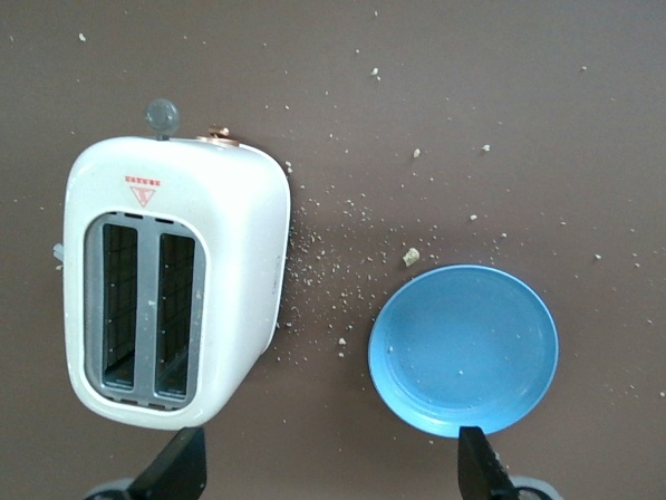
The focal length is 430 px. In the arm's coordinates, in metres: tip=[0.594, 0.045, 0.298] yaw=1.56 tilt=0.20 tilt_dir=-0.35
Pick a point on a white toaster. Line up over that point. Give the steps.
White toaster: at (173, 286)
Going straight down, the gripper lands at: (369, 253)
Offset right in the image: about -0.148 m
Offset up in the image: about 0.005 m (as if seen from straight overhead; perspective puts the point's pixel below the landing spot)
Image right, in the arm's axes = (cos(yaw), sin(yaw)) = (cos(1.56), sin(1.56)) = (0.011, 1.000)
Image up, in the arm's axes = (-sin(yaw), cos(yaw)) = (-1.000, 0.011)
Move = offset right * image right + offset up * image up = -0.148 * (0.011, 1.000) + 0.005 * (-1.000, 0.011) = (-0.007, -0.148) m
Target = tip + move = (0.594, 0.045) + (-0.007, -0.148) = (0.587, -0.103) m
Distance to move = sqrt((-0.007)^2 + (-0.148)^2) = 0.148 m
Lined up already (within 0.02 m)? 0.148 >= 0.02, so no
